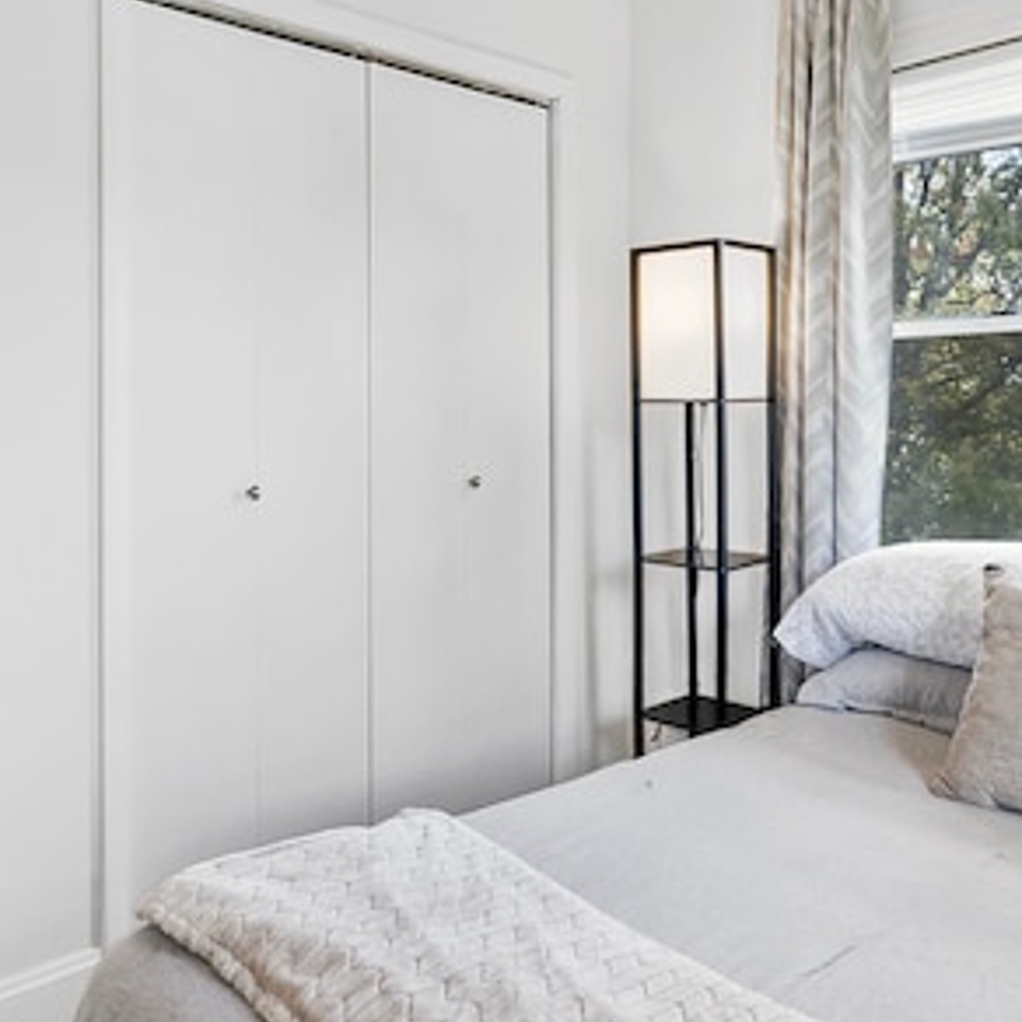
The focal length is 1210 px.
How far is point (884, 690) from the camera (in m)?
2.439
